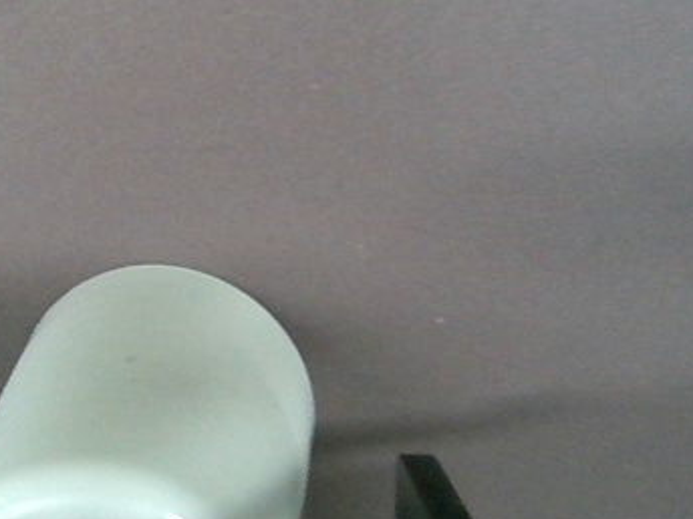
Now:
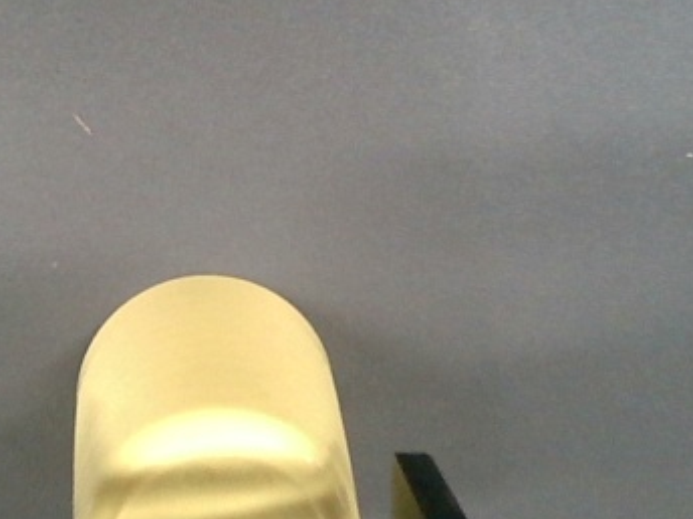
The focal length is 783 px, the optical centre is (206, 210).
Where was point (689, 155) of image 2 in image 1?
out of view
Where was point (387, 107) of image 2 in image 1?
out of view
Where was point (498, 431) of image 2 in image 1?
out of view
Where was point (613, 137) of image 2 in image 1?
out of view
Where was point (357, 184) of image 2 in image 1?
out of view
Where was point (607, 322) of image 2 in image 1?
out of view
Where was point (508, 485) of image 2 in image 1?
out of view
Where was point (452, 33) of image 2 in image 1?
out of view
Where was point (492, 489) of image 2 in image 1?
out of view
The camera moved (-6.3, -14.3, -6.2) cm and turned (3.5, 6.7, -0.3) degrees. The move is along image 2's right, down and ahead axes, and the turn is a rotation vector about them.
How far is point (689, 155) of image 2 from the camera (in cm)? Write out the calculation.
In image 1: out of view, so can't triangulate
Depth by eye ≈ 23.1 cm
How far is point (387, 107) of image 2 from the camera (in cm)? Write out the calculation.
In image 1: out of view, so can't triangulate
Depth by eye ≈ 22.4 cm
